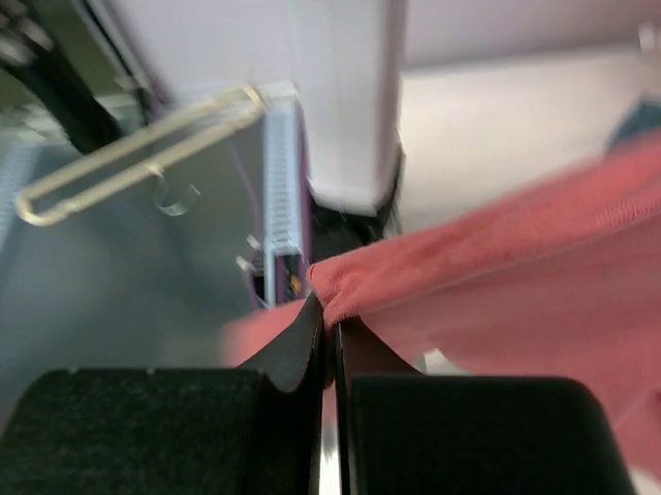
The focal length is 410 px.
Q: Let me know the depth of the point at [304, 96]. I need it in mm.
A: roughly 230 mm
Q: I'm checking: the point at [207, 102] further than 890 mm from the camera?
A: no
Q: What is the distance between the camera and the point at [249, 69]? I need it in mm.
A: roughly 570 mm
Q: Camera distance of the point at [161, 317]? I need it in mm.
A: roughly 423 mm
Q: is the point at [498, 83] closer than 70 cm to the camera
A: yes
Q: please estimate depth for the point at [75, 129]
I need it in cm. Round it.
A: roughly 52 cm
